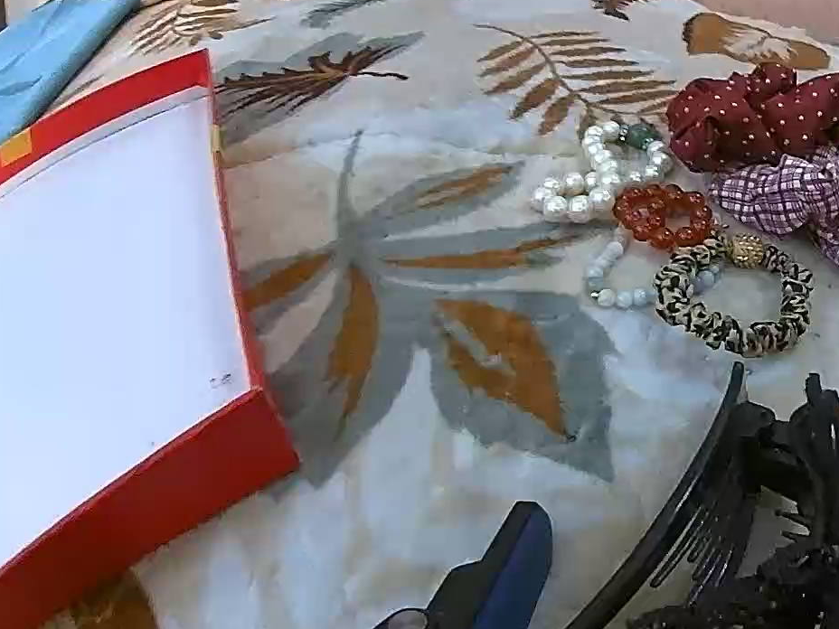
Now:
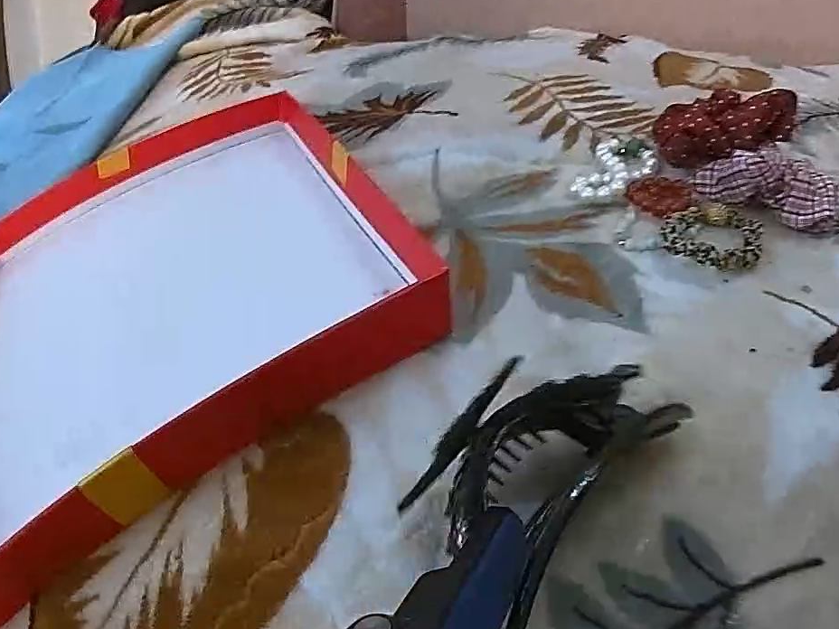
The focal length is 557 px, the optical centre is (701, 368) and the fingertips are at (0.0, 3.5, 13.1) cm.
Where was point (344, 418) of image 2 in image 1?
[155, 601]
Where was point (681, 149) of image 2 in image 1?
[704, 146]
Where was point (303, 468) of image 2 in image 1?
out of view
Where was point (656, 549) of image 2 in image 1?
out of view
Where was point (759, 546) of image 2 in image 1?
out of view
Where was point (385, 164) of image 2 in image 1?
[292, 150]
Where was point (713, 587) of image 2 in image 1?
out of view
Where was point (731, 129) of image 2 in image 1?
[780, 123]
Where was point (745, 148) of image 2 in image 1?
[799, 155]
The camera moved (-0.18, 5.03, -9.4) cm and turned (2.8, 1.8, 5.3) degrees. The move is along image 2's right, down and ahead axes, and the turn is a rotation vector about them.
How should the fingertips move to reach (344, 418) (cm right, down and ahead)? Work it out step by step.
Match in image 1: (155, 601)
Lens distortion: too large to triangulate
Depth: about 15.7 cm
Right of the camera: about -11.9 cm
Down from the camera: about 1.7 cm
Offset = (right, down, depth) - fingertips = (-11.9, 1.7, 15.7) - (0.0, 3.5, 13.1) = (-11.9, -1.8, 2.6) cm
Is that point where the fingertips would close? no
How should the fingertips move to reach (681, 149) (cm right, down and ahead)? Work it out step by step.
Match in image 1: (704, 146)
Lens distortion: too large to triangulate
Depth: about 29.7 cm
Right of the camera: about -1.1 cm
Down from the camera: about -12.3 cm
Offset = (right, down, depth) - fingertips = (-1.1, -12.3, 29.7) - (0.0, 3.5, 13.1) = (-1.1, -15.8, 16.6) cm
Is that point where the fingertips would close? no
